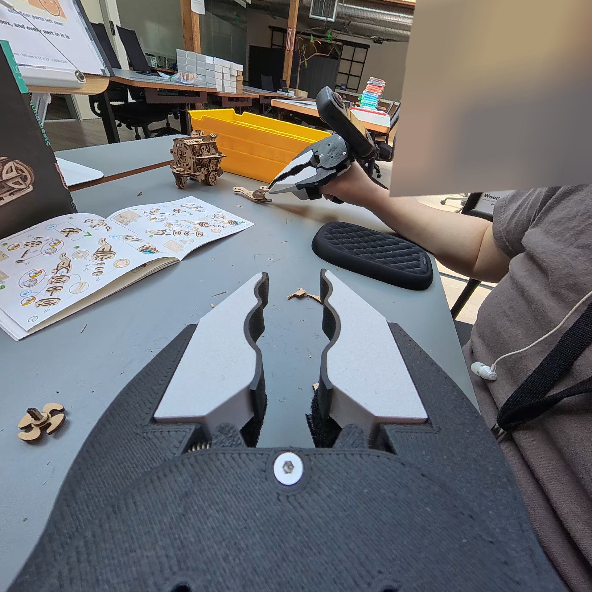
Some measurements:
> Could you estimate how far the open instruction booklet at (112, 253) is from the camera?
0.263 metres
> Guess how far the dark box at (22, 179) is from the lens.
0.262 metres
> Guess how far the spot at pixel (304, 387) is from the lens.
0.205 metres
